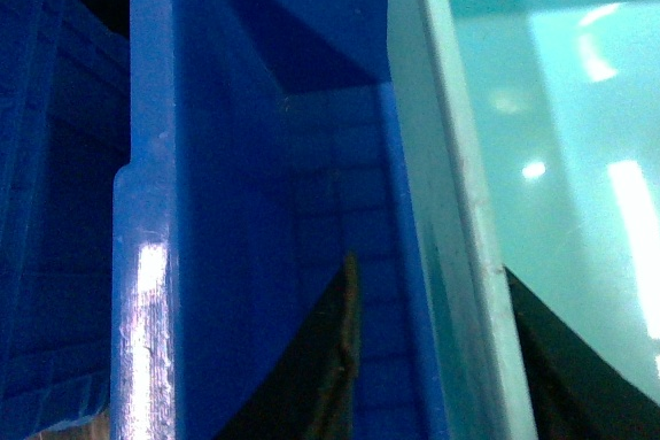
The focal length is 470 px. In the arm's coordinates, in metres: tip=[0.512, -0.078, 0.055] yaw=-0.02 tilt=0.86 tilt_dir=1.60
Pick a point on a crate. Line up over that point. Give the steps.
Crate: at (64, 78)
Spot straight below the gripper: (414, 312)
Gap right in the image ≈ -0.281 m
Gap up in the image ≈ 0.196 m
Image right, in the arm's axes = (cos(yaw), sin(yaw)) = (cos(-0.02), sin(-0.02)) = (1.000, -0.020)
Image up, in the arm's axes = (-sin(yaw), cos(yaw)) = (0.020, 1.000)
Move = gap right * image right + gap up * image up = -0.281 * (1.000, -0.020) + 0.196 * (0.020, 1.000) = (-0.277, 0.202) m
New position = tip + move = (0.512, -0.078) + (-0.277, 0.202) = (0.235, 0.124) m
Distance to move = sqrt((-0.277)^2 + 0.202^2) = 0.343 m
Lined up before moving (within 0.02 m)? 0.343 >= 0.02, so no
